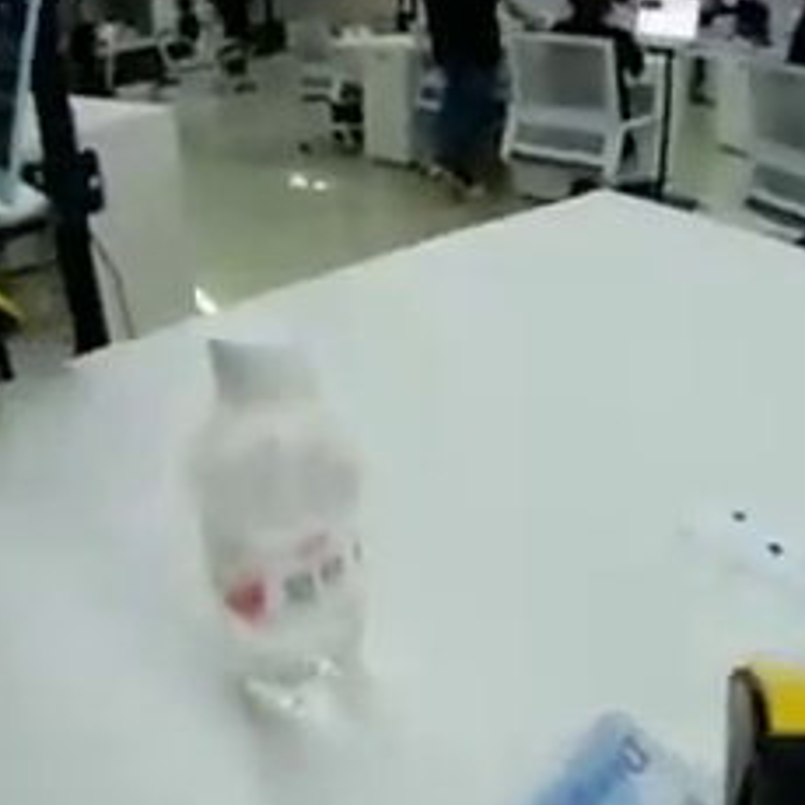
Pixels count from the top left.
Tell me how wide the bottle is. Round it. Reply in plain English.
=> My estimate is 5 cm.
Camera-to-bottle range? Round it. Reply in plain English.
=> The bottle sits about 24 cm away.
